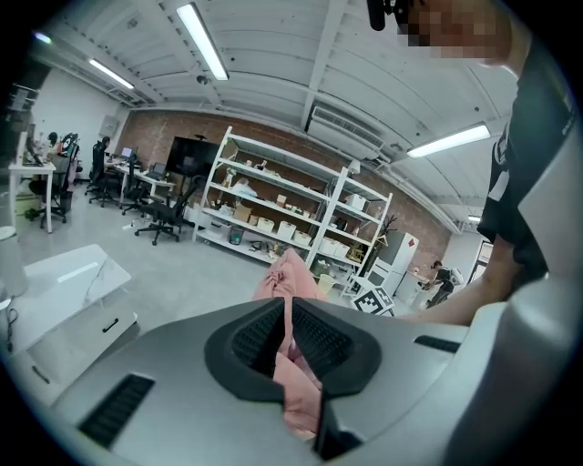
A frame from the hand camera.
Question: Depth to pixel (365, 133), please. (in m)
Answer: Roughly 2.070 metres from the viewpoint.

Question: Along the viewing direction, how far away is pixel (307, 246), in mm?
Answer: It's 2451 millimetres away.

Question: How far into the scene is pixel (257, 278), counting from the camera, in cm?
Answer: Somewhere near 219.2 centimetres.

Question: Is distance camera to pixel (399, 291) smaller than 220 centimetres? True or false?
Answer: False.

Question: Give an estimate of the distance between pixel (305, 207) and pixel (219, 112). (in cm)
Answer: 325.9 centimetres or so.

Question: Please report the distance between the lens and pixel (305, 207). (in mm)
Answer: 3082 millimetres from the camera.

